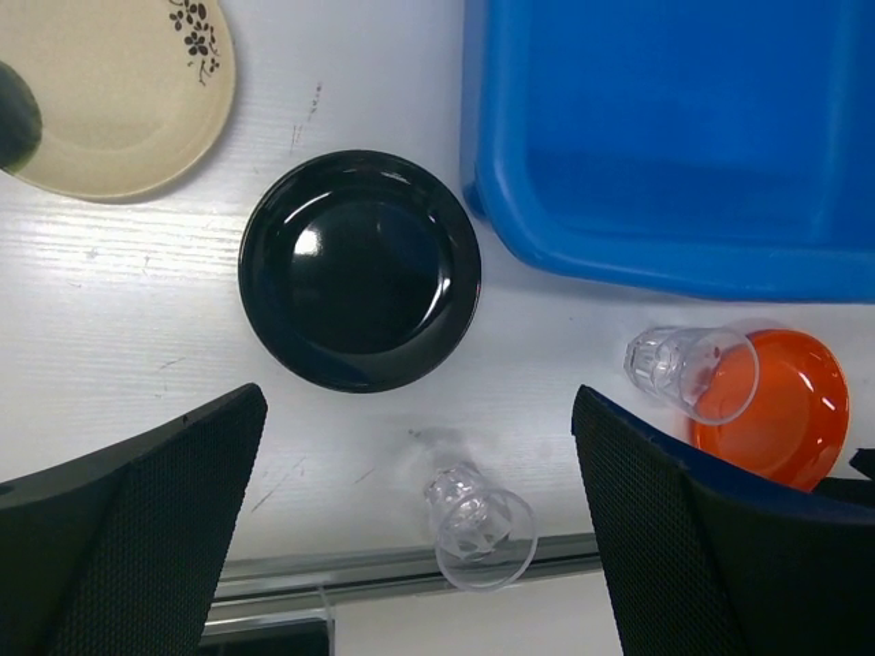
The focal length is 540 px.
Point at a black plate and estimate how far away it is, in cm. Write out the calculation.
Location: (360, 253)
Endpoints: (239, 271), (480, 271)
Size in pixels = 480 − 239 = 241 px
Real size ≈ 14.9 cm
Depth = focal length × real size ÷ size in pixels = 540 × 14.9 ÷ 241 = 33.4 cm
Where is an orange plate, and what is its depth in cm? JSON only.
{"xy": [788, 436], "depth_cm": 44.7}
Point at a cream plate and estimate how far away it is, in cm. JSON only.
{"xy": [116, 88], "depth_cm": 29.9}
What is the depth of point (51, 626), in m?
0.070
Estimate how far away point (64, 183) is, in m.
0.292
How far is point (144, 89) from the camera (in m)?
0.303
